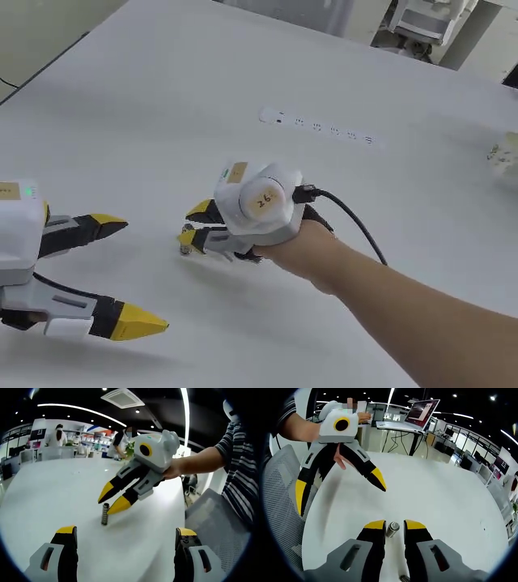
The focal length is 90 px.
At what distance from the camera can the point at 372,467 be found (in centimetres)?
16.3

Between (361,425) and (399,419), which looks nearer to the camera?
(361,425)

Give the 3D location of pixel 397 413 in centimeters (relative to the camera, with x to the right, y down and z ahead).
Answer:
(29.3, -396.2, 359.6)

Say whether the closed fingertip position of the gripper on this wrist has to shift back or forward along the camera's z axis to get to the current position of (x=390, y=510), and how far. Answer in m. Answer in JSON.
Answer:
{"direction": "forward", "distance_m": 0.066}

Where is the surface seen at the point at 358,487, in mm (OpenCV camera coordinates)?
(-94, 10, 229)

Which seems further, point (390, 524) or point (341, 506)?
point (341, 506)

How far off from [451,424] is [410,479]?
19.885 feet

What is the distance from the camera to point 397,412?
355.8cm

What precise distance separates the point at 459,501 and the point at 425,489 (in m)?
0.160

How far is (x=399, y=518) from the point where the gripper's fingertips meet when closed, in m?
0.060

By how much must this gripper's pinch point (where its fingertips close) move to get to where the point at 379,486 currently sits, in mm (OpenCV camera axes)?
(-28, -56, 42)

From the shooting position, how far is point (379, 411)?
11.618 feet

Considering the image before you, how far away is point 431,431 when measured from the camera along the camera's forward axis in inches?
156.99

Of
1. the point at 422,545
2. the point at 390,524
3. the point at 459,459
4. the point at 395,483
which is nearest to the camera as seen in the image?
the point at 422,545

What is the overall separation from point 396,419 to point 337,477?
5.114 m

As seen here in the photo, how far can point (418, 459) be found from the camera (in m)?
0.456

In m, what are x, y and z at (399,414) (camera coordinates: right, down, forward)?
(0.429, -3.919, 3.619)

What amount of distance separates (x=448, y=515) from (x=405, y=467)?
0.247 m

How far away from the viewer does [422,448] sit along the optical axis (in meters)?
3.300

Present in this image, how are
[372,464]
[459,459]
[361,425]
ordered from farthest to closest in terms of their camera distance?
[459,459] > [361,425] > [372,464]

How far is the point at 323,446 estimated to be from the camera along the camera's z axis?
0.106 m

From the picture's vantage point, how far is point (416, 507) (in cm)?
21.0

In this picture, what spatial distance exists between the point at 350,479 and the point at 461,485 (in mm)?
504

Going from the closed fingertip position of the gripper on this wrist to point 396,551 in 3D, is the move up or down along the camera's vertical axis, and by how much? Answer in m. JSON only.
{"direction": "down", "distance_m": 0.066}

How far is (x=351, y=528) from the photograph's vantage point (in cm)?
14.3

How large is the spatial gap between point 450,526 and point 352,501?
0.266m

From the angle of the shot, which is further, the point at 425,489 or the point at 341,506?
the point at 425,489
